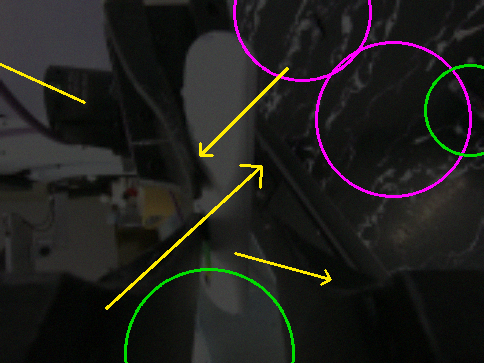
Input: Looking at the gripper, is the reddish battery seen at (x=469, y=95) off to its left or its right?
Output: right
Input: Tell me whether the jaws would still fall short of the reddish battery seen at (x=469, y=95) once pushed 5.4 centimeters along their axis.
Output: yes
